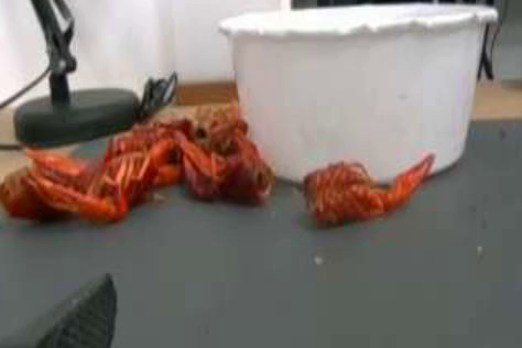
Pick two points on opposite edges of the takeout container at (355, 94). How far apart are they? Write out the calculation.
True size ≈ 18.0 cm
Edges: (239, 97), (473, 91)
Size in pixels = sqrt((473 - 239)^2 + (97 - 91)^2) = 234 px
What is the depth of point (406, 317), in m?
0.247
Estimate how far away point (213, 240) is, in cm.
33.2
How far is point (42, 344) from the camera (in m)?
0.092
